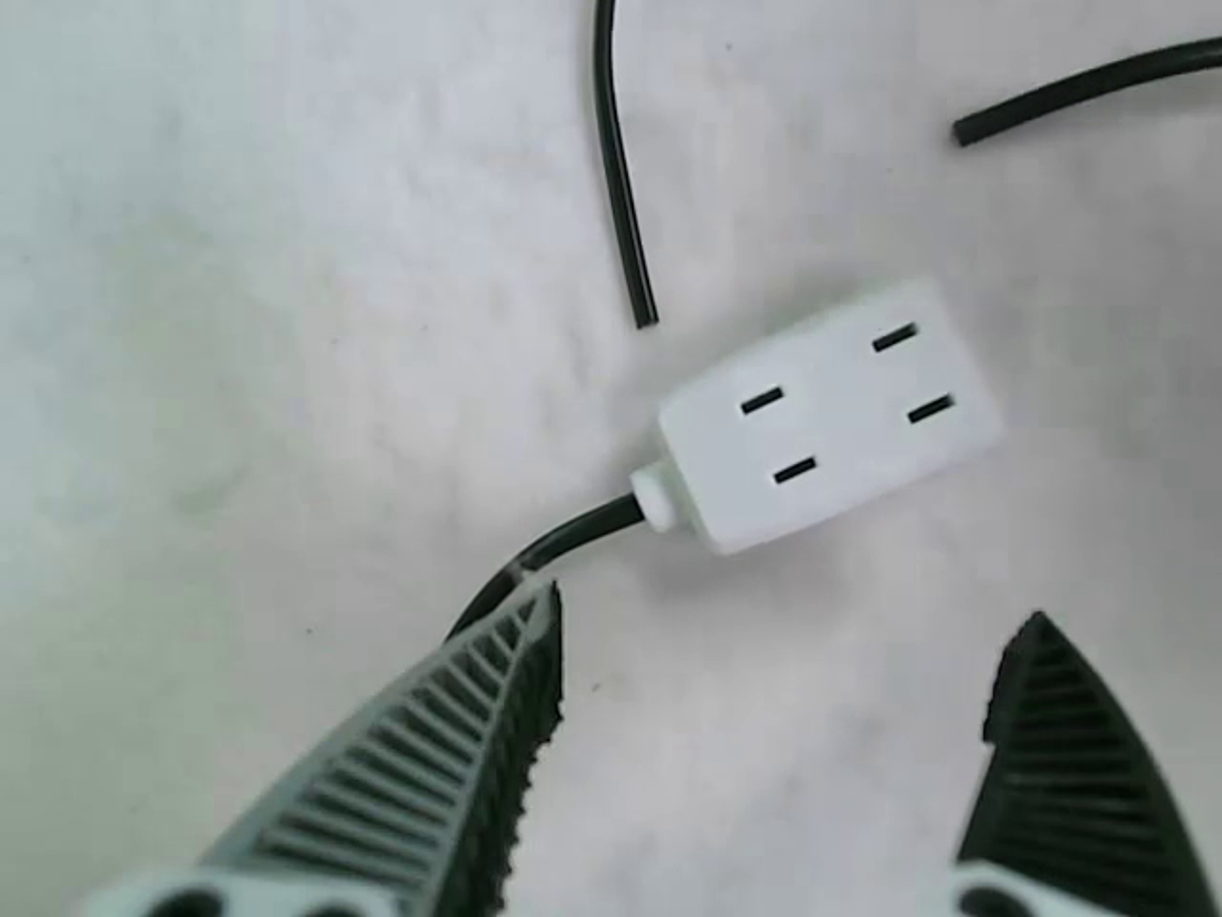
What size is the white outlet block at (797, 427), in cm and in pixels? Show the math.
Physical size ≈ 5.5 cm
Endpoints: (638, 499), (971, 350)
Apparent size = √((971 - 638)² + (499 - 350)²) = 365 px
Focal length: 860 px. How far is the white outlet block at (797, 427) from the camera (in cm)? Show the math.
Distance = focal length · physical size / apparent size = 860 · 5.5 / 365 = 13.0 cm
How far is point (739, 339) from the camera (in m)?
0.15
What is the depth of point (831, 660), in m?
0.14
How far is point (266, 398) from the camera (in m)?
0.17
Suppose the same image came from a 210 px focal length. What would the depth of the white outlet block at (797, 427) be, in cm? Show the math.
Distance = focal length · physical size / apparent size = 210 · 5.5 / 365 = 3.2 cm
